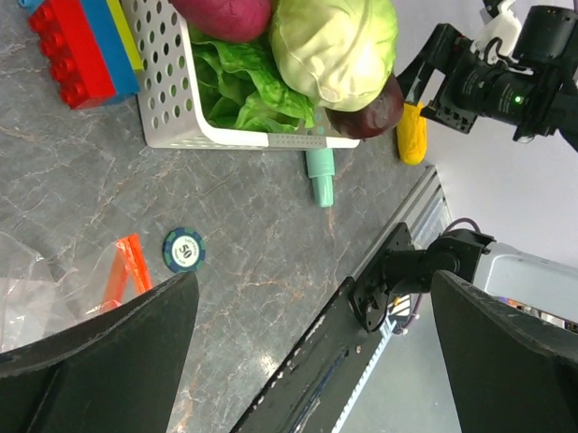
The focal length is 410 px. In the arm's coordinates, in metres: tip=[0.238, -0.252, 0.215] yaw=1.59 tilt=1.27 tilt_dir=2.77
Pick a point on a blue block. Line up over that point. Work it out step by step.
Blue block: at (104, 27)
Spot straight below the gripper: (85, 292)
Offset right in the picture ~ -0.020 m, after correcting for the viewing angle (in raw pixels, the point is right of the landing spot)
Offset up in the picture ~ 0.177 m
Picture right, in the arm's axes = (cos(yaw), sin(yaw)) = (cos(1.59), sin(1.59)) = (-0.019, 1.000)
Picture up, in the arm's axes = (-sin(yaw), cos(yaw)) = (-1.000, -0.019)
Move = offset right * picture right + offset up * picture up = -0.020 * (-0.019, 1.000) + 0.177 * (-1.000, -0.019) = (-0.177, -0.023) m
Target = tip + move = (0.238, -0.252) + (-0.177, -0.023) = (0.061, -0.275) m
Distance to move = sqrt((-0.177)**2 + (-0.023)**2) = 0.178 m
Already lined up (within 0.02 m)? 0.178 >= 0.02, so no
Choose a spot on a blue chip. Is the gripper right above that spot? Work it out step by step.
Blue chip: at (184, 243)
Spot straight below the gripper: (85, 292)
Offset right in the picture ~ 0.074 m
Offset up in the picture ~ 0.043 m
Picture right, in the arm's axes = (cos(yaw), sin(yaw)) = (cos(1.59), sin(1.59)) = (-0.019, 1.000)
Picture up, in the arm's axes = (-sin(yaw), cos(yaw)) = (-1.000, -0.019)
Move = offset right * picture right + offset up * picture up = 0.074 * (-0.019, 1.000) + 0.043 * (-1.000, -0.019) = (-0.044, 0.073) m
Target = tip + move = (0.238, -0.252) + (-0.044, 0.073) = (0.194, -0.179) m
Distance to move = sqrt((-0.044)**2 + 0.073**2) = 0.085 m
Lined up (within 0.02 m)? 0.085 >= 0.02, so no
